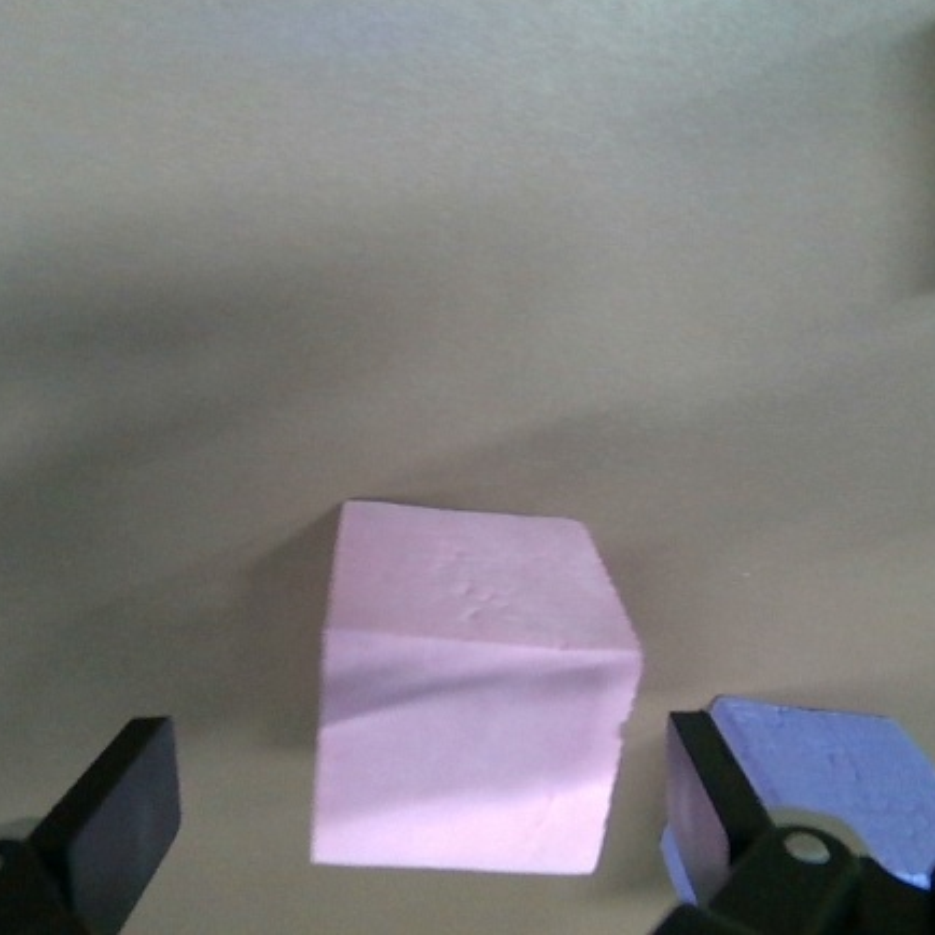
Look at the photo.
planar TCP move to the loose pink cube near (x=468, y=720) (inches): right: 0.3 and up: 0.0
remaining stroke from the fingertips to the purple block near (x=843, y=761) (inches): 2.3
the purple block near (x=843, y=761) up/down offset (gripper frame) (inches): down: 1.6
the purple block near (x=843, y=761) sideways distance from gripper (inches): right: 4.4
